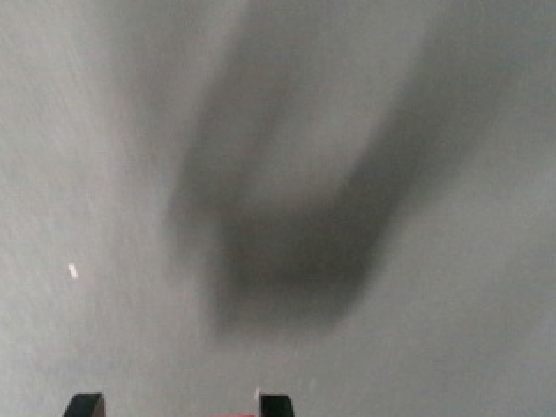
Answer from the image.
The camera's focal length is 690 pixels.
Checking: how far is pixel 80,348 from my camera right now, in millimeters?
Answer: 188 millimeters.
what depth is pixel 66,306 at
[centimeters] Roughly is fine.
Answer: 18 centimeters.
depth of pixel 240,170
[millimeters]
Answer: 168 millimeters.
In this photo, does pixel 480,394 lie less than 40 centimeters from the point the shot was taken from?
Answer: Yes.
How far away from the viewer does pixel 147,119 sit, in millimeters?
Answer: 158 millimeters.
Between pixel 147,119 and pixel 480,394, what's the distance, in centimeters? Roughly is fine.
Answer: 13 centimeters.
